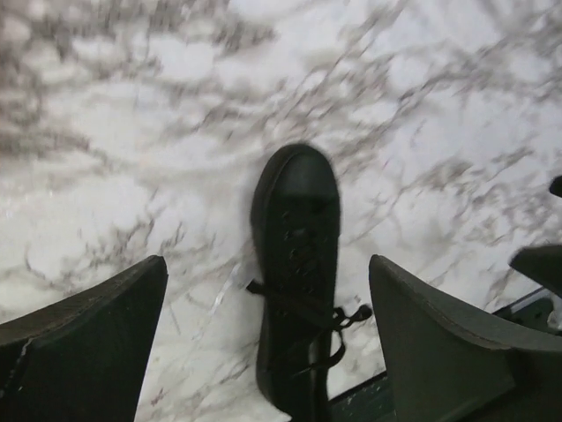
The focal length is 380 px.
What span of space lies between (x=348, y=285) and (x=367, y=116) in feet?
0.622

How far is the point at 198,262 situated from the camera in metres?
0.341

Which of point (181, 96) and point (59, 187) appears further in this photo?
point (181, 96)

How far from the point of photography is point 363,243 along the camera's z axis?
1.388 ft

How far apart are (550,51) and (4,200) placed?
74.2 centimetres

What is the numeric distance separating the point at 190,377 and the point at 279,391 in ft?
0.262

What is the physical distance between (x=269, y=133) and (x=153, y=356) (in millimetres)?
227

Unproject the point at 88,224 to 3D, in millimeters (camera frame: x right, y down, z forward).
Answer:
(-152, 11, 303)

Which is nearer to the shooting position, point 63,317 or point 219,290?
point 63,317

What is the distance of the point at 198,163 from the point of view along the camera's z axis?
343 mm

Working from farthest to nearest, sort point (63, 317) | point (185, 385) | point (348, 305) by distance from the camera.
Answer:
1. point (348, 305)
2. point (185, 385)
3. point (63, 317)

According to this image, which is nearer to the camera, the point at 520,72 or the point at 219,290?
the point at 219,290

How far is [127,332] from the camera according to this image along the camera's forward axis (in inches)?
4.33

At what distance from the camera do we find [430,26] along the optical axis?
0.476 m

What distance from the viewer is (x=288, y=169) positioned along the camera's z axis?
333mm

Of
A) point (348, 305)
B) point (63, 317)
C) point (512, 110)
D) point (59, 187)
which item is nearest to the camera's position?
point (63, 317)

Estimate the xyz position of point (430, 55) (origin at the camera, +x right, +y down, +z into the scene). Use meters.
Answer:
(0.188, -0.195, 0.476)

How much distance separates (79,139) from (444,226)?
41.4cm

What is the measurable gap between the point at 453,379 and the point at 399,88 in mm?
428

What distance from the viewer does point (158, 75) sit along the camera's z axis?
328mm

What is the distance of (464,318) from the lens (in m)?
0.084

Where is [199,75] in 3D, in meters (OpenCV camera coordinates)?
(-0.073, -0.122, 0.345)

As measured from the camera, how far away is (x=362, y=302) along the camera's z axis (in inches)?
16.61
